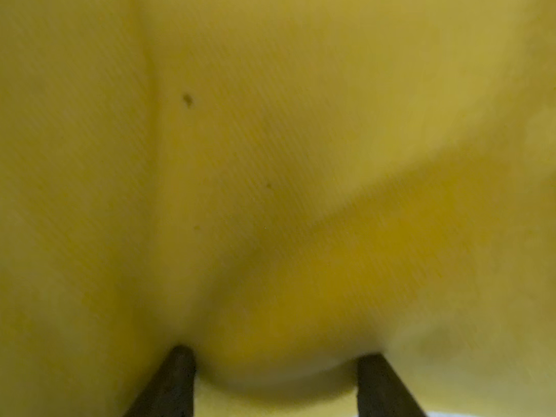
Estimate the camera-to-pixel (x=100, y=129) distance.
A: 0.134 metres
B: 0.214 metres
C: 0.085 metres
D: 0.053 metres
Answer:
C: 0.085 metres
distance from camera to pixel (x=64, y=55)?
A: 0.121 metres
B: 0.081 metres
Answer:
B: 0.081 metres
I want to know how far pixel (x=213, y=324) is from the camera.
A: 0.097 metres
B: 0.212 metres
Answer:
A: 0.097 metres
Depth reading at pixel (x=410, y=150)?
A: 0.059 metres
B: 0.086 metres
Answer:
B: 0.086 metres
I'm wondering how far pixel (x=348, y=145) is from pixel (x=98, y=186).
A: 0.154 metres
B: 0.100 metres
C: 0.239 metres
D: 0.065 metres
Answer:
D: 0.065 metres
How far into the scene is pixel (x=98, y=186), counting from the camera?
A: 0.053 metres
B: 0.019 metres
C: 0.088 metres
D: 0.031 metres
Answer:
C: 0.088 metres
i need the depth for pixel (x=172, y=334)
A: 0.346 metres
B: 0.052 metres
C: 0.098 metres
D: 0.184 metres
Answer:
C: 0.098 metres
